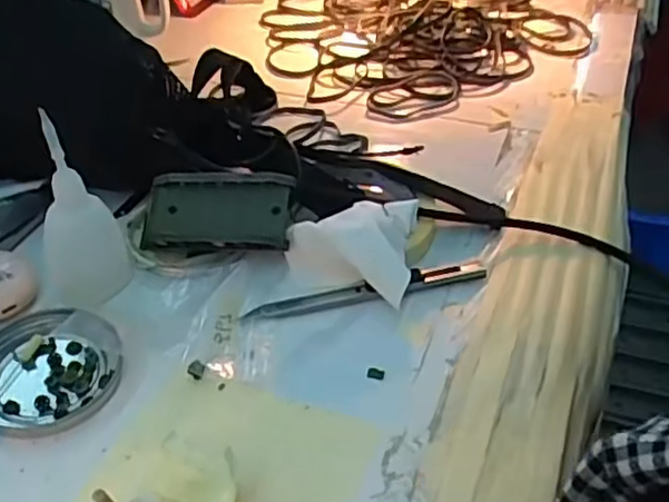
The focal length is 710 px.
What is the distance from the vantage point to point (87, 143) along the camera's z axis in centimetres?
45.8

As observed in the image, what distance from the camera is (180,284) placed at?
40.1 cm

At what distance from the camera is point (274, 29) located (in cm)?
69.7

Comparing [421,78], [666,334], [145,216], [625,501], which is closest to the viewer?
[625,501]

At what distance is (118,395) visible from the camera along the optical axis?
346 millimetres

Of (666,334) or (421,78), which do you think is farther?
(666,334)

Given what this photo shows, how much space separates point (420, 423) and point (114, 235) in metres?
0.20

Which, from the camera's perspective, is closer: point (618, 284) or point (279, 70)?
point (618, 284)

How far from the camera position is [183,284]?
15.78 inches

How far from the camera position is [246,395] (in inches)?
13.80

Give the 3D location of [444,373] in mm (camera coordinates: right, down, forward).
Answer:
(54, 61, 363)

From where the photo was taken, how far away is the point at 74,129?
45.6 cm

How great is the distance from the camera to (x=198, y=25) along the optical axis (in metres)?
0.71

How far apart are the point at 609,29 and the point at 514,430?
0.47m

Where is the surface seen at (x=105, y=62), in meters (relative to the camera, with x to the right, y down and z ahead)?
(-0.150, -0.123, 0.456)

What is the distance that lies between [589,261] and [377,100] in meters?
0.23

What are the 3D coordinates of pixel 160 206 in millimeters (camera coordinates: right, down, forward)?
(-107, -27, 431)

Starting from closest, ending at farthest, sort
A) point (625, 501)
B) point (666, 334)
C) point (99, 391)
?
point (625, 501) < point (99, 391) < point (666, 334)

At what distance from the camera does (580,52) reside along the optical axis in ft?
2.10

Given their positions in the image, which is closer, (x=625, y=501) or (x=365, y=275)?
(x=625, y=501)

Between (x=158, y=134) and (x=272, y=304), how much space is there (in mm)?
133

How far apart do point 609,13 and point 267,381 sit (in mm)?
523

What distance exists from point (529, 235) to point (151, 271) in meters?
0.22
